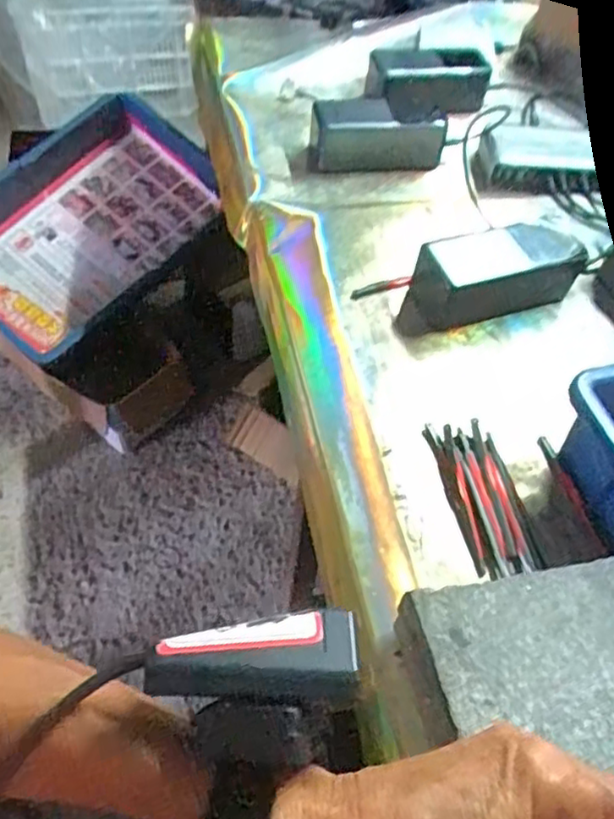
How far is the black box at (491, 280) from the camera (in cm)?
51.7
